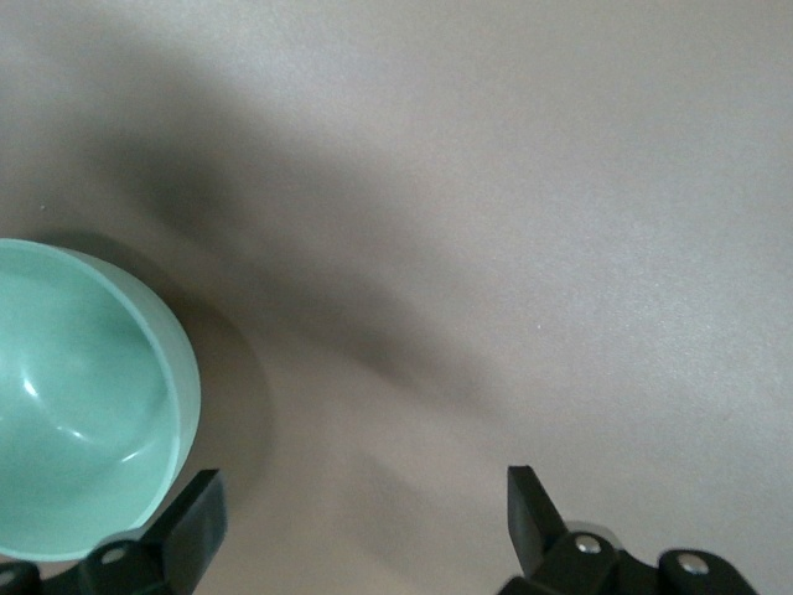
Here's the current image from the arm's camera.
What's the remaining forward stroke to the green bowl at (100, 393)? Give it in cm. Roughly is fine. Projected onto the approach axis, the distance from the fingertips to the green bowl at (100, 393) comes to 7 cm.
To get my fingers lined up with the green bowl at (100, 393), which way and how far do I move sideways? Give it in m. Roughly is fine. Taken left-right from the claw, the green bowl at (100, 393) is located 0.14 m left.
